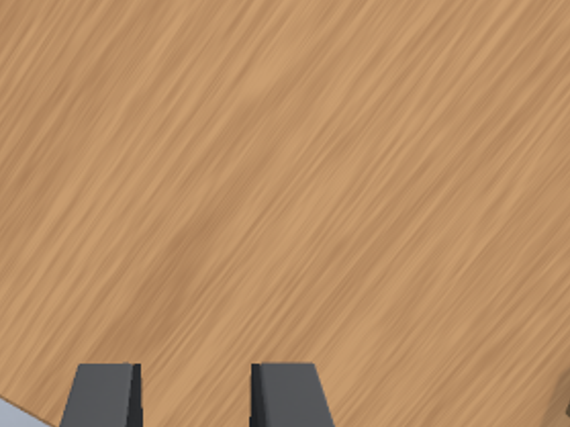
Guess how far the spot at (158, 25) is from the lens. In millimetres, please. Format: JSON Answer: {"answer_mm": 263}
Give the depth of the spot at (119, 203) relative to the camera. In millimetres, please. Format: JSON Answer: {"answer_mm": 273}
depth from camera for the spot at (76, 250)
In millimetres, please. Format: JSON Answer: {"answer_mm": 273}
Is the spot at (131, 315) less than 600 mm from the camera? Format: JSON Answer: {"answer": true}
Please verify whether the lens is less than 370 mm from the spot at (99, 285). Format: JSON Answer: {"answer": true}
